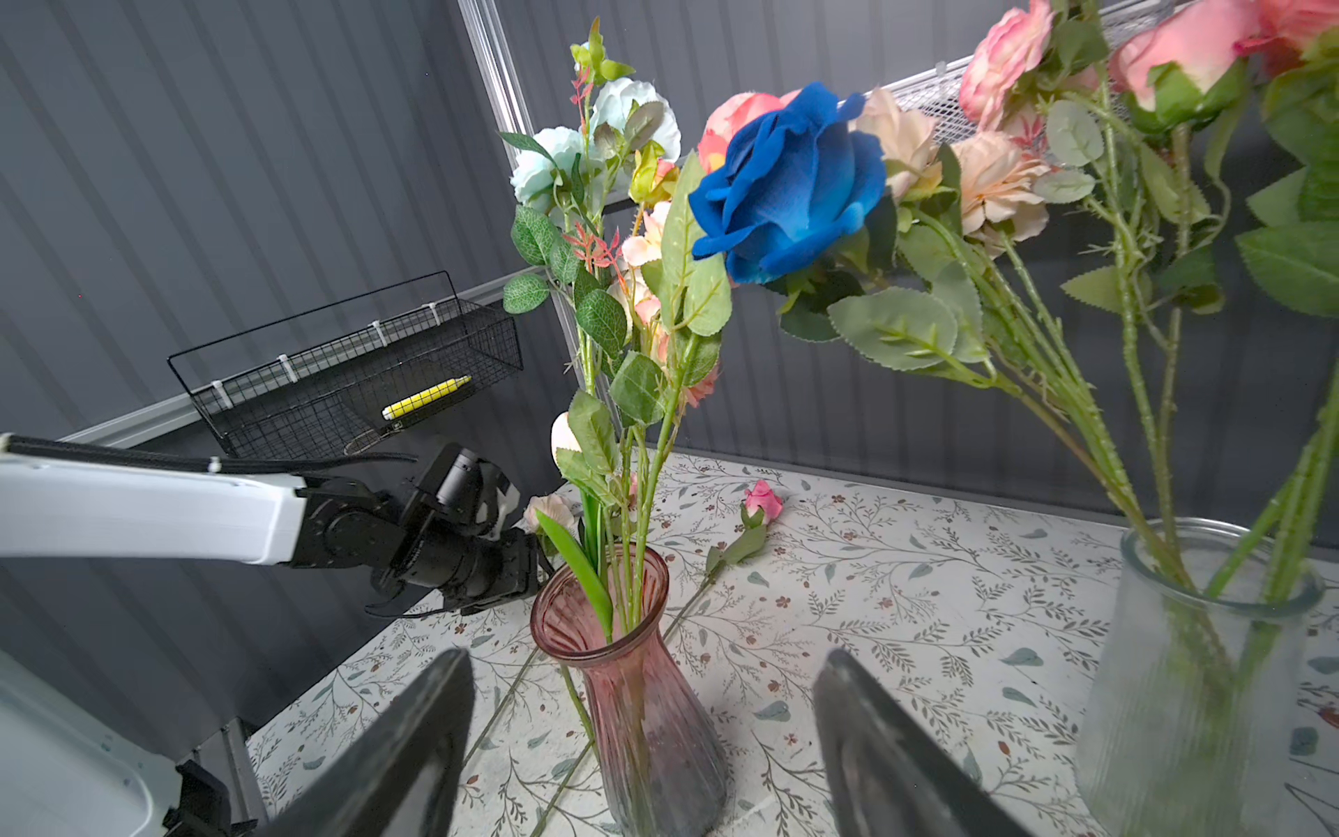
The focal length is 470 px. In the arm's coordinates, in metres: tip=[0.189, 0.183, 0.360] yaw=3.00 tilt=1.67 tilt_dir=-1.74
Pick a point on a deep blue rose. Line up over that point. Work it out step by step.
Deep blue rose: pixel (792, 193)
Where the gripper would land: below the image
Error right in the image ≈ 0.075 m
Error up in the image ≈ 0.111 m
Image right, in the arm's axes = (cos(yaw), sin(yaw)) = (cos(3.00), sin(3.00)) = (-0.990, 0.141)
Image up, in the arm's axes = (-sin(yaw), cos(yaw)) = (-0.141, -0.990)
Move = error right * image right + error up * image up = 0.075 * (-0.990, 0.141) + 0.111 * (-0.141, -0.990) = (-0.090, -0.099) m
Target = tip + move = (0.189, 0.183) + (-0.090, -0.099) = (0.099, 0.084) m
Length of the move = sqrt((-0.090)^2 + (-0.099)^2) = 0.134 m
Lined up already (within 0.02 m)? 0.134 >= 0.02, so no
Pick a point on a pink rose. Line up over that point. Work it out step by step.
Pink rose: pixel (1011, 50)
Where the gripper would land: below the image
Error right in the image ≈ 0.257 m
Error up in the image ≈ 0.259 m
Image right, in the arm's axes = (cos(yaw), sin(yaw)) = (cos(3.00), sin(3.00)) = (-0.990, 0.141)
Image up, in the arm's axes = (-sin(yaw), cos(yaw)) = (-0.141, -0.990)
Move = error right * image right + error up * image up = 0.257 * (-0.990, 0.141) + 0.259 * (-0.141, -0.990) = (-0.291, -0.220) m
Target = tip + move = (0.189, 0.183) + (-0.291, -0.220) = (-0.102, -0.037) m
Length of the move = sqrt((-0.291)^2 + (-0.220)^2) = 0.365 m
Lined up already (within 0.02 m)? 0.365 >= 0.02, so no
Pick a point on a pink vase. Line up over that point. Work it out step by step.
Pink vase: pixel (657, 745)
Where the gripper would land: below the image
Error right in the image ≈ -0.050 m
Error up in the image ≈ 0.162 m
Image right, in the arm's axes = (cos(yaw), sin(yaw)) = (cos(3.00), sin(3.00)) = (-0.990, 0.141)
Image up, in the arm's axes = (-sin(yaw), cos(yaw)) = (-0.141, -0.990)
Move = error right * image right + error up * image up = -0.050 * (-0.990, 0.141) + 0.162 * (-0.141, -0.990) = (0.027, -0.167) m
Target = tip + move = (0.189, 0.183) + (0.027, -0.167) = (0.216, 0.016) m
Length of the move = sqrt(0.027^2 + (-0.167)^2) = 0.169 m
Lined up already (within 0.02 m)? 0.169 >= 0.02, so no
